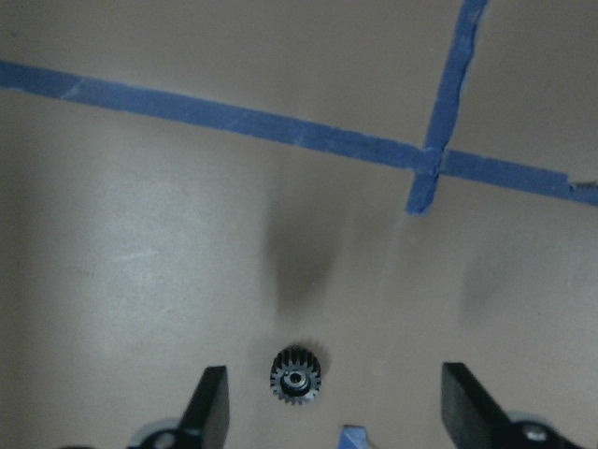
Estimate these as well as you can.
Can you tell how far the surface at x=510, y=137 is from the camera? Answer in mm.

The surface at x=510, y=137 sits about 167 mm away.

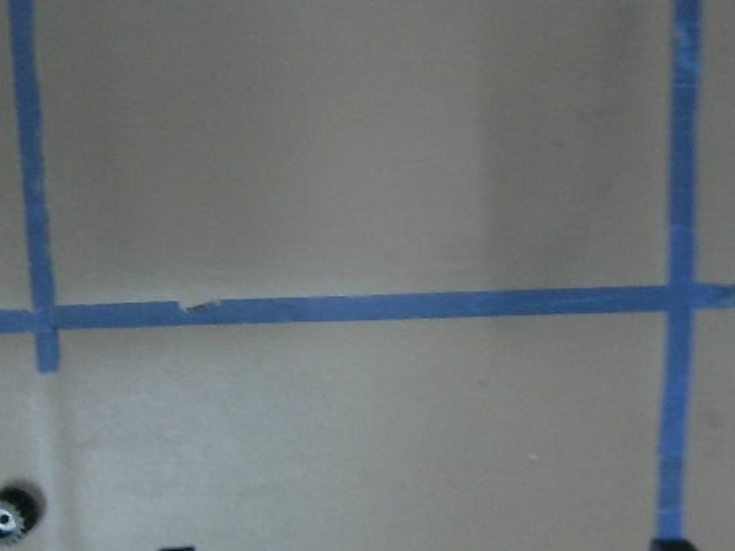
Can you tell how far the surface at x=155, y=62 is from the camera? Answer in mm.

The surface at x=155, y=62 sits about 279 mm away.

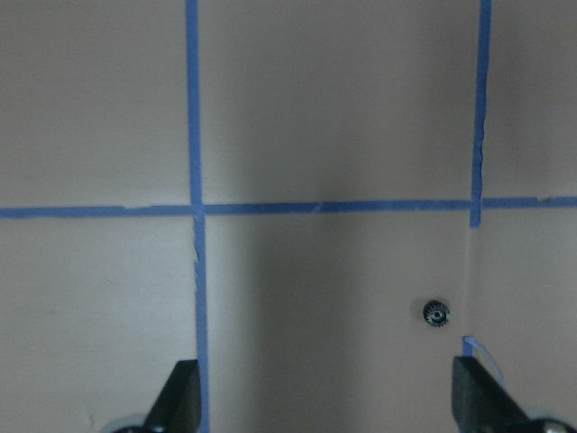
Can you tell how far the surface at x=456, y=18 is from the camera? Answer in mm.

The surface at x=456, y=18 sits about 332 mm away.

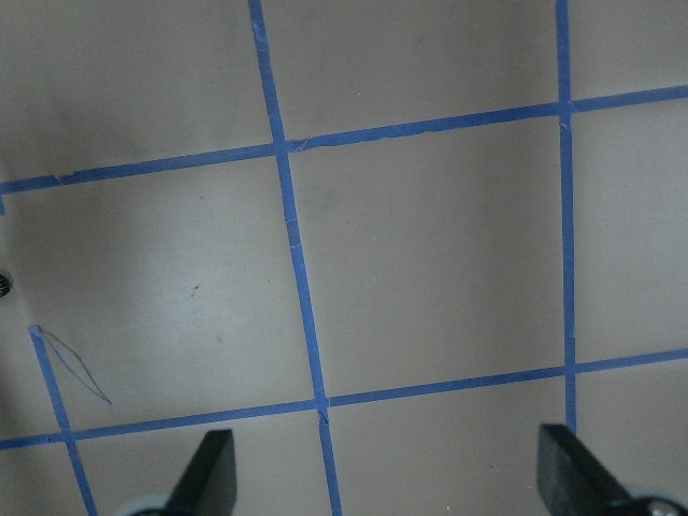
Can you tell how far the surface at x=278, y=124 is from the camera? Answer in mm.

The surface at x=278, y=124 sits about 412 mm away.

